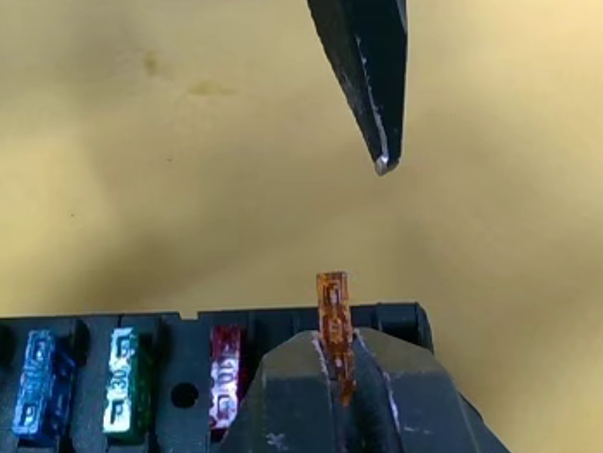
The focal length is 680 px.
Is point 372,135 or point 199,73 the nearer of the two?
point 372,135

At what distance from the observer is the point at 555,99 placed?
18.7cm

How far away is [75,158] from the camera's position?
179mm

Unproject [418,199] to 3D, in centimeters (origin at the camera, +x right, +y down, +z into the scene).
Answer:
(2.8, -0.6, 16.9)

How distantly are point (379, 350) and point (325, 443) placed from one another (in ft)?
0.080

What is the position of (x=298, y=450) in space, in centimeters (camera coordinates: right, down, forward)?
(0.0, 2.1, 6.4)

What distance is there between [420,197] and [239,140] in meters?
0.050

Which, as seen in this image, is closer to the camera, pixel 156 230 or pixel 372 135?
pixel 372 135

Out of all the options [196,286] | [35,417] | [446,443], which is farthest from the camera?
[196,286]

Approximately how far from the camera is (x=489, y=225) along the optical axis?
16.4 cm

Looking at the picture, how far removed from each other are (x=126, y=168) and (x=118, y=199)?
1.0cm

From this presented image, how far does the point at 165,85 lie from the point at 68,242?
0.055m

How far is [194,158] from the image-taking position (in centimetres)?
17.8

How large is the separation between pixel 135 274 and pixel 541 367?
0.093m

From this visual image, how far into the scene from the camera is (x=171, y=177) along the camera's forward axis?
0.175 meters

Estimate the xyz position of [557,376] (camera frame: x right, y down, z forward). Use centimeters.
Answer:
(5.4, 3.1, 14.2)

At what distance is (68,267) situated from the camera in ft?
0.524

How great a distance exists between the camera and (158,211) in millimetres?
169

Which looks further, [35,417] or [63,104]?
[63,104]

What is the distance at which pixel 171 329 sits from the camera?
120 millimetres

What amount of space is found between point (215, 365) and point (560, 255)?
0.090m

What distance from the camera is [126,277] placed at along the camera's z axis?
15.8cm

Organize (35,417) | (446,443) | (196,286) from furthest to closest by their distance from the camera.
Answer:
1. (196,286)
2. (35,417)
3. (446,443)
